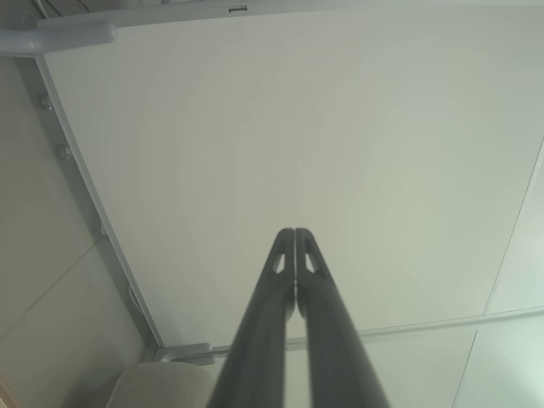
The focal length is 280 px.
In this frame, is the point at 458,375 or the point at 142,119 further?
the point at 458,375

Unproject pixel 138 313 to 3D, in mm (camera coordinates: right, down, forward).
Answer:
(-474, 391, 1004)

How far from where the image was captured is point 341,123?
2.165ft

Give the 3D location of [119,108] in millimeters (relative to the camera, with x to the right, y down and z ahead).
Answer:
(-342, -215, 658)

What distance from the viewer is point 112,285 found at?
886mm

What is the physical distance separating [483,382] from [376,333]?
0.651m

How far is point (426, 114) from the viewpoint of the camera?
64.5 centimetres

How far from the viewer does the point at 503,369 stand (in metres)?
1.029

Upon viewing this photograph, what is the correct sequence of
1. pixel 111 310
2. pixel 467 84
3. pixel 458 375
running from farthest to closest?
pixel 458 375
pixel 111 310
pixel 467 84

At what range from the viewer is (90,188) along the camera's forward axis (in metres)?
0.744

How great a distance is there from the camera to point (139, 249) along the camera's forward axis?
0.823 metres

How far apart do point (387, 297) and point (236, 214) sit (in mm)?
587

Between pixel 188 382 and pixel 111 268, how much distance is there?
1.462ft

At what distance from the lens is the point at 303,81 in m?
0.624

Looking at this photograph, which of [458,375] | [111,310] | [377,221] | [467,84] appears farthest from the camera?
[458,375]

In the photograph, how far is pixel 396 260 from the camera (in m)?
0.829

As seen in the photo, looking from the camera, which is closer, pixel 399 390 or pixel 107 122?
pixel 107 122

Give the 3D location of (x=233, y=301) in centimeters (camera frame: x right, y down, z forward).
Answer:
(-12.6, 32.1, 91.0)

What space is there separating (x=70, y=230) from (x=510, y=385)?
1.817 meters

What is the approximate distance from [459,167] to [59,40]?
97.3cm

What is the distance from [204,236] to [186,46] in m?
0.467

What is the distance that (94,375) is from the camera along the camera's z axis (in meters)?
0.743

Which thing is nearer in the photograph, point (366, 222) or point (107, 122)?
point (107, 122)
